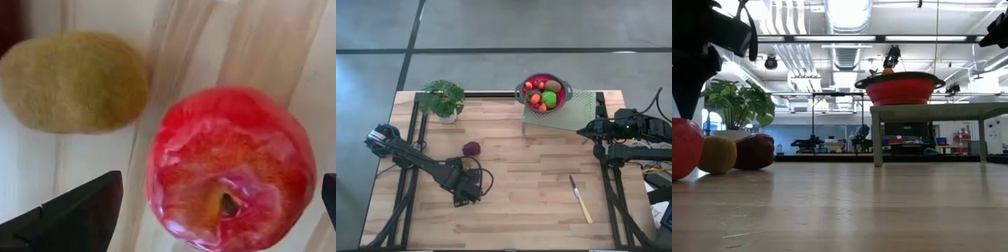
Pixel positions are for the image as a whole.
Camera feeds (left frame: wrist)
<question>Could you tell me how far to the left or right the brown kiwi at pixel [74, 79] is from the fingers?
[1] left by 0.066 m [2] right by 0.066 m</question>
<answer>[1]</answer>
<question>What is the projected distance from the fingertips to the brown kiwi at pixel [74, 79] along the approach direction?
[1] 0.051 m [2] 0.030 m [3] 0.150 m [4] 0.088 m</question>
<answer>[2]</answer>
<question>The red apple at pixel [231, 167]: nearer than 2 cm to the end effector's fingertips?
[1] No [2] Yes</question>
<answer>[2]</answer>
